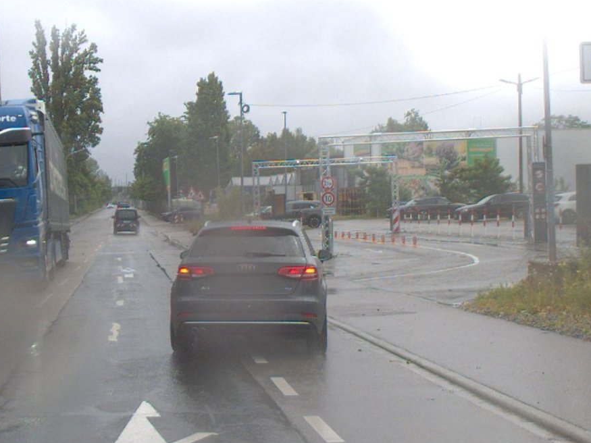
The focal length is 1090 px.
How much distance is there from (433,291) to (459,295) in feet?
4.07

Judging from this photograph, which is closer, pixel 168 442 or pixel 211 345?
pixel 168 442

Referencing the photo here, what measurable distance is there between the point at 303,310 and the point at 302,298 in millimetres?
142

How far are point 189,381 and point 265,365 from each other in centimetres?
81

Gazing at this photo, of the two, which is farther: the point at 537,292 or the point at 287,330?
the point at 537,292

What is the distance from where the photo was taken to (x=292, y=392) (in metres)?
9.34

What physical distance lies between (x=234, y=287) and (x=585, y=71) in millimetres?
5796

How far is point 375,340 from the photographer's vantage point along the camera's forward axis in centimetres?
1330

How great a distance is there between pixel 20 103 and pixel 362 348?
13770mm

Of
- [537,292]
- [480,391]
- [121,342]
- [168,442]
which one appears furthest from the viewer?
[537,292]

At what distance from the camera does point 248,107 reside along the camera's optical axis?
4698cm

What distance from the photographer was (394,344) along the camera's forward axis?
1255 cm

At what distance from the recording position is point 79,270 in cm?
3046

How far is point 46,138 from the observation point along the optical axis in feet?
81.8

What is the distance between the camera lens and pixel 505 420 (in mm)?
7992

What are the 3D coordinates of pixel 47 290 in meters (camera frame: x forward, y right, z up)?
(22.21, -5.11, -1.36)

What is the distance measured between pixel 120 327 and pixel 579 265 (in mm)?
8593

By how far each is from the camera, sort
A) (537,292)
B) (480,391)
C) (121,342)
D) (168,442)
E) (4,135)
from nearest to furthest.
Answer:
(168,442) < (480,391) < (121,342) < (537,292) < (4,135)

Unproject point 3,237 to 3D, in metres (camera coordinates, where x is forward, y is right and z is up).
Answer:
(21.85, -5.96, -0.31)

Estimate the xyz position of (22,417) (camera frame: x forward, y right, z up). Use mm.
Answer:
(8082, -2053, -1406)

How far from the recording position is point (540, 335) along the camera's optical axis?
12.6m

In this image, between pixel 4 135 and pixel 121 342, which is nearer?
pixel 121 342

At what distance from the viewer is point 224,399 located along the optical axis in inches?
442
